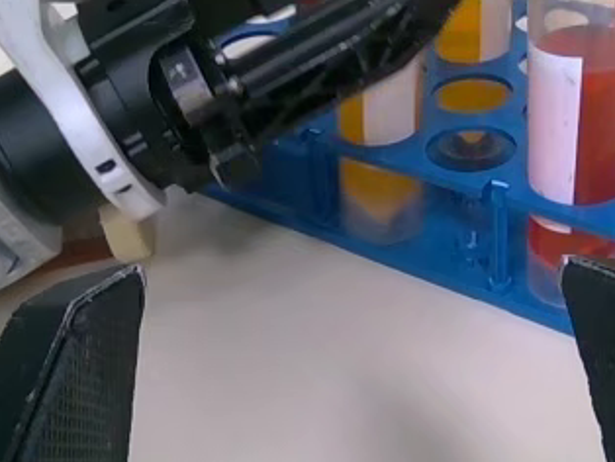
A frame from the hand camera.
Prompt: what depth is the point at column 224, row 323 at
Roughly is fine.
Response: Maybe 25 centimeters.

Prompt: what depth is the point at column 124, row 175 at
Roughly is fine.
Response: Maybe 21 centimeters.

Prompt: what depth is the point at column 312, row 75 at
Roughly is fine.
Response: Maybe 21 centimeters.

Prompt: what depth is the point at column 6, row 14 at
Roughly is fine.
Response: Maybe 19 centimeters.

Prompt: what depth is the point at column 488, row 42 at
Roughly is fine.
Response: Maybe 28 centimeters.

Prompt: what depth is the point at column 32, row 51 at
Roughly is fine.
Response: Maybe 20 centimeters.

